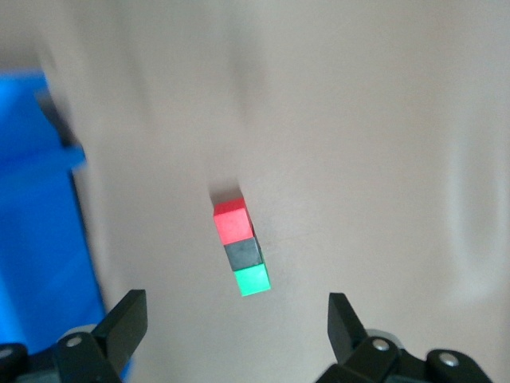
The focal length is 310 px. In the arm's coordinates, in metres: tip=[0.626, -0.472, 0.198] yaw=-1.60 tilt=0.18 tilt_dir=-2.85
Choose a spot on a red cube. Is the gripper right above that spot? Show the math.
Red cube: at (232, 221)
Where the gripper would land: (238, 213)
Error right in the picture ~ -0.007 m
Error up in the picture ~ -0.009 m
Picture right, in the arm's axes = (cos(yaw), sin(yaw)) = (cos(-1.60), sin(-1.60)) = (-0.029, -1.000)
Picture up, in the arm's axes = (-sin(yaw), cos(yaw)) = (1.000, -0.029)
Move = error right * picture right + error up * picture up = -0.007 * (-0.029, -1.000) + (-0.009) * (1.000, -0.029) = (-0.009, 0.007) m
New position = tip + move = (0.626, -0.472) + (-0.009, 0.007) = (0.617, -0.465) m
Distance to move = sqrt((-0.009)**2 + 0.007**2) = 0.011 m
Lined up (within 0.02 m)? 0.011 < 0.02, so yes
